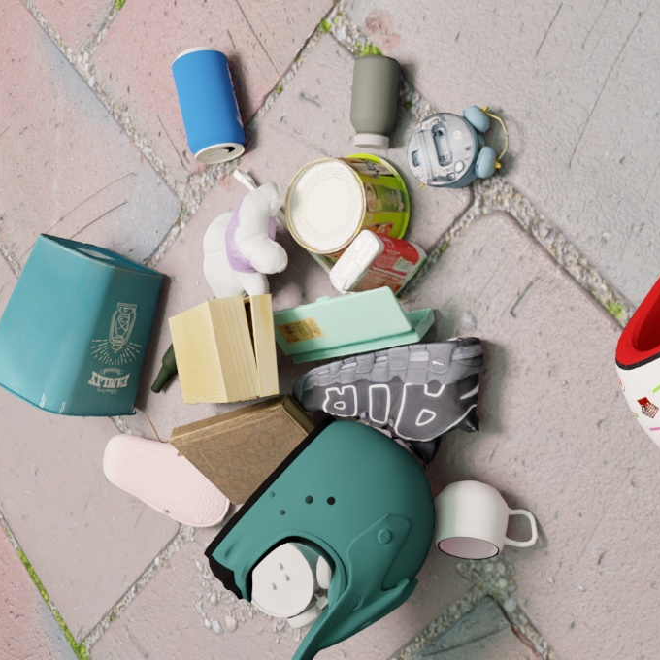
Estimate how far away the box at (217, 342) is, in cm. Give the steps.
Edges: (172, 348), (276, 348)
Physical size ~ 13.4 cm
Size in pixels = 276 - 172 = 104 px
Focal length ~ 890 px
Distance = focal length * physical size / size in pixels = 890 * 13.4 / 104 = 114.7 cm
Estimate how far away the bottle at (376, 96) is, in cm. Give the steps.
Edges: (379, 54), (370, 148)
Physical size ~ 11.8 cm
Size in pixels = sqrt((379 - 370)**2 + (148 - 54)**2) = 94 px
Distance = focal length * physical size / size in pixels = 890 * 11.8 / 94 = 111.7 cm
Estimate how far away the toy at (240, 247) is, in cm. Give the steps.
Edges: (257, 187), (256, 295)
Physical size ~ 14.2 cm
Size in pixels = sqrt((257 - 256)**2 + (295 - 187)**2) = 108 px
Distance = focal length * physical size / size in pixels = 890 * 14.2 / 108 = 117.0 cm
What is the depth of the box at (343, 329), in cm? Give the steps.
Edges: (275, 339), (432, 310)
Physical size ~ 19.8 cm
Size in pixels = sqrt((432 - 275)**2 + (339 - 310)**2) = 160 px
Distance = focal length * physical size / size in pixels = 890 * 19.8 / 160 = 110.1 cm
